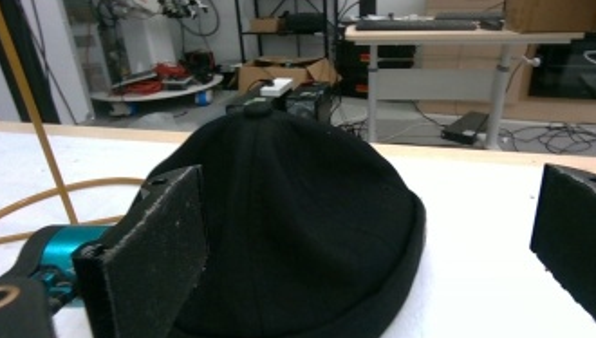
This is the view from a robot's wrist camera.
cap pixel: (289, 232)
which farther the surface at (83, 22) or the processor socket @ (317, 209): not in this picture
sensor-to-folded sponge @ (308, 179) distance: not in this picture
